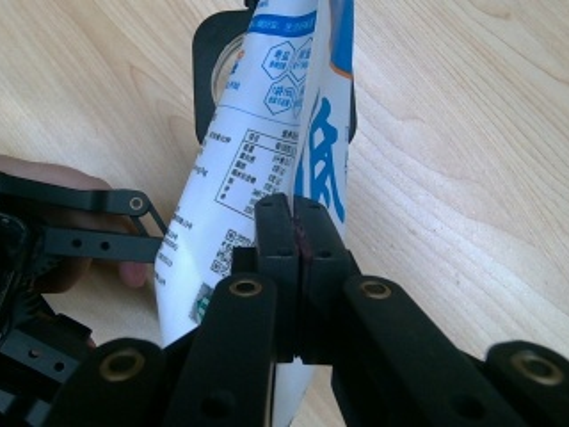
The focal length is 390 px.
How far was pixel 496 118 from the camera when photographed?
268mm

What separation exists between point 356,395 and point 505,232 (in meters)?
0.230

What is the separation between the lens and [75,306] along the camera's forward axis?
238mm

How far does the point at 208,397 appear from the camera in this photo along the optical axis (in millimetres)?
49

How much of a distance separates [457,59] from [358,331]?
25.9cm

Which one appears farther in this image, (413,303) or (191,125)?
(191,125)

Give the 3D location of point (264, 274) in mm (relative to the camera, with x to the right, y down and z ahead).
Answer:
(-4, 13, 82)

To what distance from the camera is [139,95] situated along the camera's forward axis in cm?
25.4

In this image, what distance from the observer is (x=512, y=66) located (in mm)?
272

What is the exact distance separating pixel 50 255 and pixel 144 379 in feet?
0.368

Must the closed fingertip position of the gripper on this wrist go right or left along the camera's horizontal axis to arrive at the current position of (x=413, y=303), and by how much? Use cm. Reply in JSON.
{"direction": "right", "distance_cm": 2.3}

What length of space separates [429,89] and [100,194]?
221 millimetres

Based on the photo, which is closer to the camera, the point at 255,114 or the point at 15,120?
the point at 255,114

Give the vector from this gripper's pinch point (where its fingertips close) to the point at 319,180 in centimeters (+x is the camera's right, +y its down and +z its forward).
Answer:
(1.2, -2.1, 2.9)

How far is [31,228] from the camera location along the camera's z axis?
0.132 meters

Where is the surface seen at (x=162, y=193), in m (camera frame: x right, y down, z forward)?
(-0.081, -0.013, 0.249)

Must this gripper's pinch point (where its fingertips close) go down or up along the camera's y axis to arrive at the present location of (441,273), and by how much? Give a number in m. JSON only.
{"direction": "down", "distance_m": 0.030}

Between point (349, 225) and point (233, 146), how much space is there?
0.143 metres

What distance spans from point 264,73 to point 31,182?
0.092 m

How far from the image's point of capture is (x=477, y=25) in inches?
10.77

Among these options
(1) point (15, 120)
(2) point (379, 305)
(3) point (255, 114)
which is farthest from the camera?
(1) point (15, 120)

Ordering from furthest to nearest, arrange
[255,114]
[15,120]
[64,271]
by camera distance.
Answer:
[15,120]
[64,271]
[255,114]

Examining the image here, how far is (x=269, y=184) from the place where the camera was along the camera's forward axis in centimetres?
12.8

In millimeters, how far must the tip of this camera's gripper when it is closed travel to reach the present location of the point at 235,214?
28

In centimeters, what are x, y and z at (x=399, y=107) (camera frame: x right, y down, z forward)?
(7.6, -7.1, 26.5)

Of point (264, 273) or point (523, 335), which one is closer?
point (264, 273)

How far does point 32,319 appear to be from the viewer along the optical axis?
0.141 meters
